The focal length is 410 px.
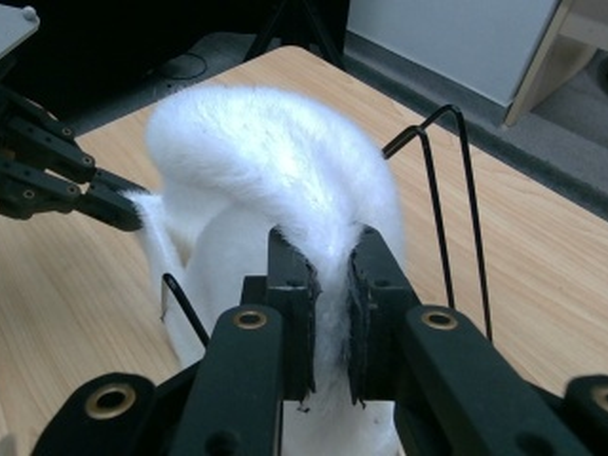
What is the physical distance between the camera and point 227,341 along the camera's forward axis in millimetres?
64

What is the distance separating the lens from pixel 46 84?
4.326ft

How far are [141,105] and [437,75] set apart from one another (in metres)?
1.093

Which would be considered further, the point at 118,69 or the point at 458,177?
the point at 118,69

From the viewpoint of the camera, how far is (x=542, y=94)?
144.6 cm

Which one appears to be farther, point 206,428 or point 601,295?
point 601,295

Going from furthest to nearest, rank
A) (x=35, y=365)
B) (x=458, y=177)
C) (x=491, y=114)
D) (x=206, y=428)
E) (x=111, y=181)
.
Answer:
1. (x=491, y=114)
2. (x=458, y=177)
3. (x=35, y=365)
4. (x=111, y=181)
5. (x=206, y=428)

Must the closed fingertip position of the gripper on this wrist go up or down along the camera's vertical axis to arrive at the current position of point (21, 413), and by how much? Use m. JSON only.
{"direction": "down", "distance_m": 0.121}

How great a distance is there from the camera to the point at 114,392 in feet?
0.180

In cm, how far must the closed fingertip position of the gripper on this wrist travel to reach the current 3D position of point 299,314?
3.4

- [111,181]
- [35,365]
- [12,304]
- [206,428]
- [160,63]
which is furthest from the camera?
[160,63]

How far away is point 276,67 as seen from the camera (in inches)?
21.62

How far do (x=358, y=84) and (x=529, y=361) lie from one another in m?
0.368

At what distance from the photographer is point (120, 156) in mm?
439

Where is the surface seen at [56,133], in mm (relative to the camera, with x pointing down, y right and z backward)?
(-56, -148, -239)

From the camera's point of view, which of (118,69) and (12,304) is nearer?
(12,304)

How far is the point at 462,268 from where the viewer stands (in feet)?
1.164

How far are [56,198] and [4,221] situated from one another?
21.7 centimetres

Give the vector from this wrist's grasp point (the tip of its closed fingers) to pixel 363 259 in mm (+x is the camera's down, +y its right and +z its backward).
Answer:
(0, 9, 21)

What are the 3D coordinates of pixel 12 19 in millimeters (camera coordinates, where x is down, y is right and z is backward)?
(-97, -136, -185)

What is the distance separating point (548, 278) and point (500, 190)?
101 millimetres

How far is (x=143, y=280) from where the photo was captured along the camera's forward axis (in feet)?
1.118

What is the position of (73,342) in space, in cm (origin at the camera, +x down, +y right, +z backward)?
(8.8, -17.6, -30.6)

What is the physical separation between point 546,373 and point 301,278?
0.293 meters

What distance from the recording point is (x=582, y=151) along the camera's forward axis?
134.5 centimetres

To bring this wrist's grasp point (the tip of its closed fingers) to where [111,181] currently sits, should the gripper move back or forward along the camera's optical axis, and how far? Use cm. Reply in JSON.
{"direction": "forward", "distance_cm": 13.6}

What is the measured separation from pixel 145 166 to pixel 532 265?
0.382 metres
